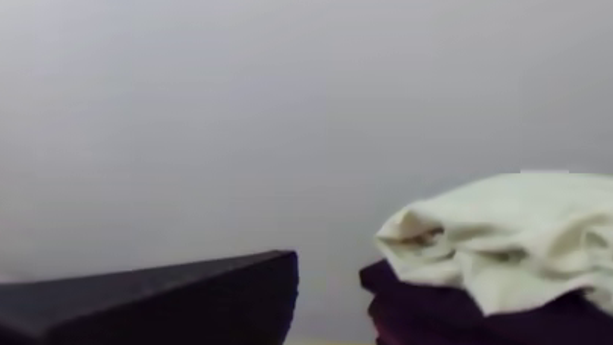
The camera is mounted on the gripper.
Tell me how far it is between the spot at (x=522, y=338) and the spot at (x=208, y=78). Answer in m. 0.503 metres
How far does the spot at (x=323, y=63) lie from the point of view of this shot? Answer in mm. 607 millimetres
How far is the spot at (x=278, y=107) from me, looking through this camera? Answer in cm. 63.3 centimetres
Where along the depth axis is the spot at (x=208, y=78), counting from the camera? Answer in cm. 65.8 centimetres
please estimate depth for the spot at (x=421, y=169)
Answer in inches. 23.2 inches
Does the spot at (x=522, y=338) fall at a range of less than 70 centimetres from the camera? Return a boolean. True
